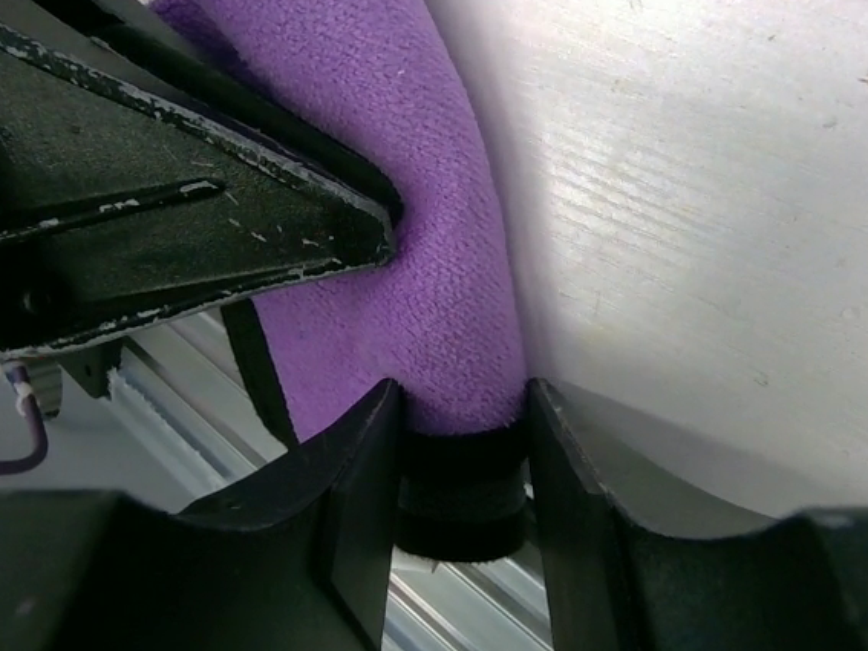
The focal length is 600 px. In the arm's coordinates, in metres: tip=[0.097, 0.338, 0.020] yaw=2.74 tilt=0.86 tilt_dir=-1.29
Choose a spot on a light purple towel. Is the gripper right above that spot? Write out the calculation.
Light purple towel: at (328, 20)
Going straight down, the gripper lands at: (465, 393)
Gap right in the image: about -0.015 m
Gap up in the image: about 0.083 m
Image right, in the arm's axes = (cos(yaw), sin(yaw)) = (cos(2.74), sin(2.74)) = (-0.920, 0.391)
Image up, in the arm's axes = (-sin(yaw), cos(yaw)) = (-0.391, -0.920)
Move = gap right * image right + gap up * image up = -0.015 * (-0.920, 0.391) + 0.083 * (-0.391, -0.920) = (-0.019, -0.082) m
Target = tip + move = (0.097, 0.338) + (-0.019, -0.082) = (0.078, 0.256) m
Length of the move = sqrt((-0.019)^2 + (-0.082)^2) = 0.084 m
Lined up (within 0.02 m)? 0.084 >= 0.02, so no
